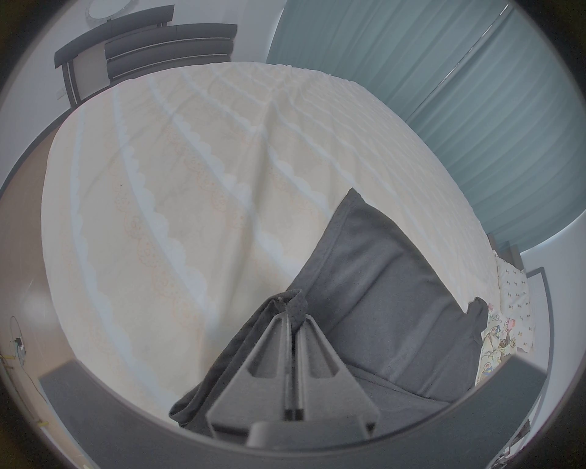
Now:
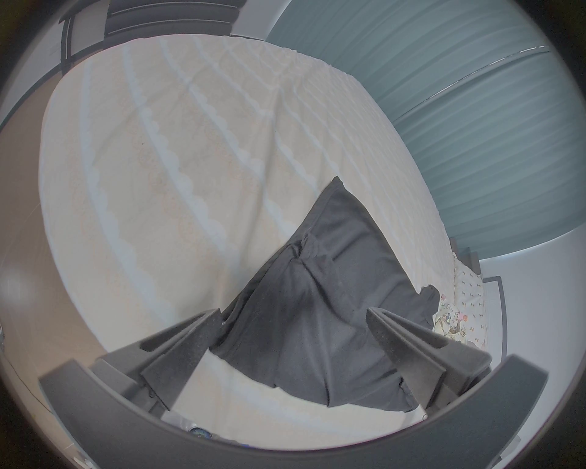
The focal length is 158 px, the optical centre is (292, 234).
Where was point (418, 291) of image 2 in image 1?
[465, 310]
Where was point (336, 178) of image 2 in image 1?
[352, 190]
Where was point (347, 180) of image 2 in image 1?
[366, 191]
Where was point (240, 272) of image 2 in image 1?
[225, 332]
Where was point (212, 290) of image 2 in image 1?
[192, 352]
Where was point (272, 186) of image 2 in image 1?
[266, 214]
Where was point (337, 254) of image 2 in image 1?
[362, 291]
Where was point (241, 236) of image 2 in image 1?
[225, 285]
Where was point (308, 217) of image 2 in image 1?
[318, 247]
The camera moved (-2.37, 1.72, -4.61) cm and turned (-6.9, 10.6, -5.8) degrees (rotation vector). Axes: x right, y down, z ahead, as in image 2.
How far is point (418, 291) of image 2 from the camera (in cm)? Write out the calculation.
In image 1: (465, 310)
Lens distortion: too large to triangulate
Depth ≈ 35.8 cm
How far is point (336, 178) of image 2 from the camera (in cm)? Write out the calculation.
In image 1: (352, 190)
Lens distortion: small
With the camera's turn undone = (352, 190) rotated by (6.9, -10.6, 5.8) degrees = (327, 177)
Disparity in x = 327 - 336 = -9 px, too small to triangulate
Depth ≈ 24.1 cm
